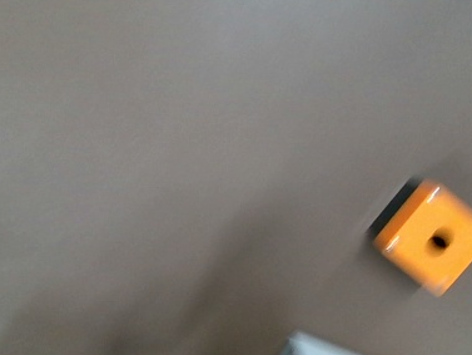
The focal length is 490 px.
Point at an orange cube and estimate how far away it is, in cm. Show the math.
Position in the image: (426, 231)
Endpoints: (391, 202), (467, 265)
Apparent size = sqrt((467 - 391)**2 + (265 - 202)**2) = 99 px
Actual size ~ 9.8 cm
Depth = focal length * actual size / apparent size = 490 * 9.8 / 99 = 48.5 cm
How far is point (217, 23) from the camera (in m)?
0.464
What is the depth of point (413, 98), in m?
0.488
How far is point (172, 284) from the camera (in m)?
0.520
